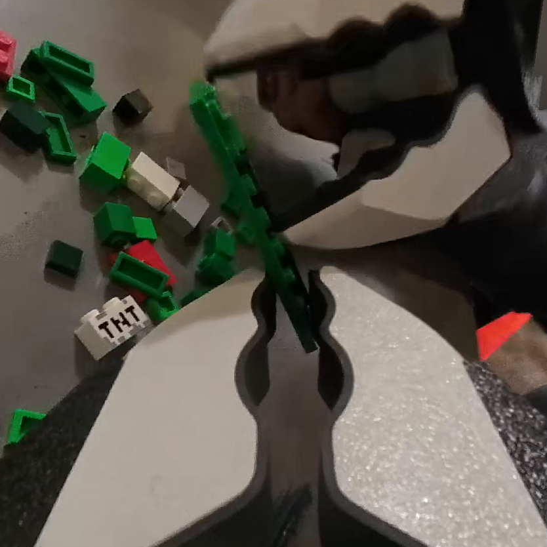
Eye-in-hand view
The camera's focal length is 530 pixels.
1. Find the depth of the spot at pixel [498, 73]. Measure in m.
Approximately 0.170 m.
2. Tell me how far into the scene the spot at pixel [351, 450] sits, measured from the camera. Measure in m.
Approximately 0.076 m.
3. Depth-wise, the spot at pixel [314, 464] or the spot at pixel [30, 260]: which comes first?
The spot at pixel [30, 260].
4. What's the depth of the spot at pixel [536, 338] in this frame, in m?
Approximately 2.641 m.
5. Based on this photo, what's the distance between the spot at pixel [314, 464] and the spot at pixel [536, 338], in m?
Approximately 2.821 m.
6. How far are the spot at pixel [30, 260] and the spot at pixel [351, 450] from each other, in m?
Approximately 0.105 m.
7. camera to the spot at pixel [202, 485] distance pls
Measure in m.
Approximately 0.070 m.
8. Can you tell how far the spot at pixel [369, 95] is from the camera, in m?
Approximately 0.197 m.
